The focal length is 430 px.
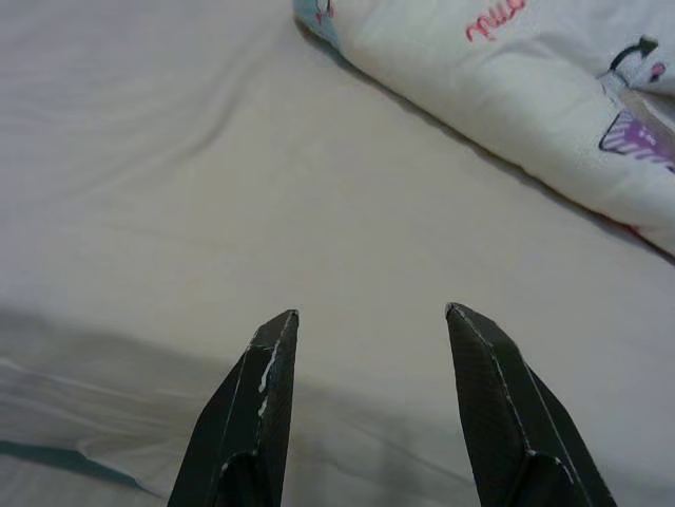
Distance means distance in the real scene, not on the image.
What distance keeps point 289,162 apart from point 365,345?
0.188 metres

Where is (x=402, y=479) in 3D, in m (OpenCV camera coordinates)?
(0.034, 0.121, 0.231)

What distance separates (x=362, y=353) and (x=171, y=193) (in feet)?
0.628

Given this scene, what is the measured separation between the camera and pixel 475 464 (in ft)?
0.292

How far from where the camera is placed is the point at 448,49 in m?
0.408

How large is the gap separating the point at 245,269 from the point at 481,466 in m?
0.220

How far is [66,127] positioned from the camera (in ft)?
1.238

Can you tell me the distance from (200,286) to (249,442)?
0.215 m

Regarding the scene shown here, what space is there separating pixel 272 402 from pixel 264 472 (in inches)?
0.50

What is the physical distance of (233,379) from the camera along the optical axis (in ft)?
0.272

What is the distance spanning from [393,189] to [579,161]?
148 mm

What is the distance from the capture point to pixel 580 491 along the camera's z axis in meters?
0.067

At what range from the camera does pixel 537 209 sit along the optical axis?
356mm

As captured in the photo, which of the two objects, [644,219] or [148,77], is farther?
[148,77]

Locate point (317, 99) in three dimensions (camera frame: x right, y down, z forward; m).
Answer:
(-0.023, -0.161, 0.452)

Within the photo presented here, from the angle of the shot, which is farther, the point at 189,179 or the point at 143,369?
the point at 189,179

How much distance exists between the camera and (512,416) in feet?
0.239

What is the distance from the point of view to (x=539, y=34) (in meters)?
0.378

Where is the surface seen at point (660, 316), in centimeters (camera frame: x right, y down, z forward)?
(21.7, 4.2, 28.9)

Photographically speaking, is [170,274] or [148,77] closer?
[170,274]

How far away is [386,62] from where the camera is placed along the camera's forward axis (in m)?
0.465
